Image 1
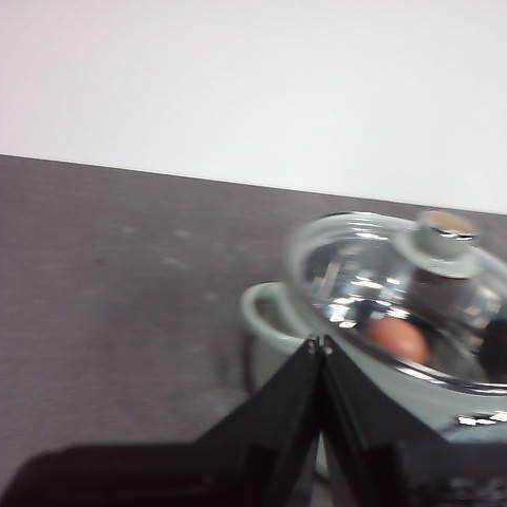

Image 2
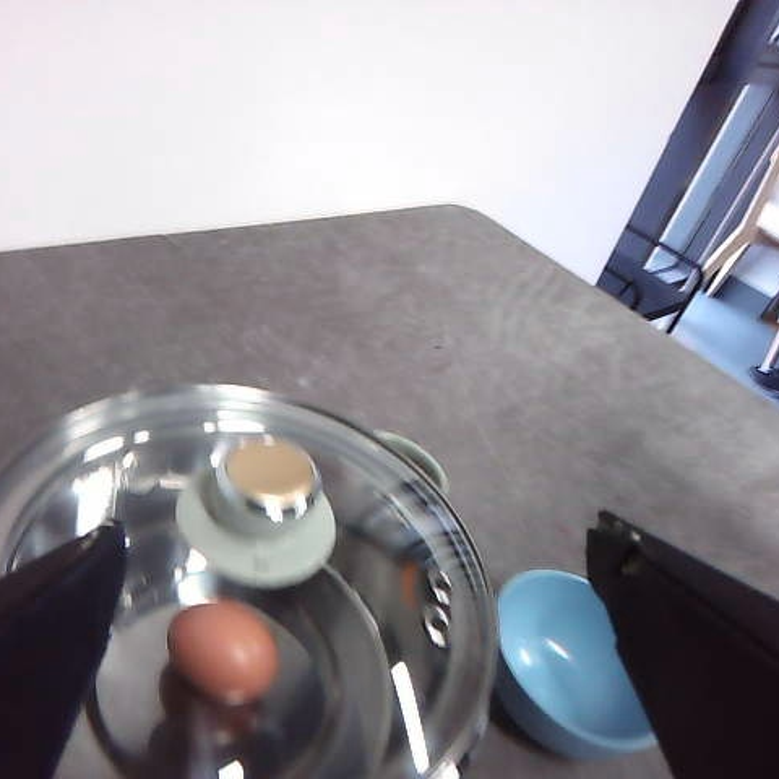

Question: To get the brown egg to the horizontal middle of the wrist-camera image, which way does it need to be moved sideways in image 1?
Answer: Left

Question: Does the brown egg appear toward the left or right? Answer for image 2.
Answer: Left

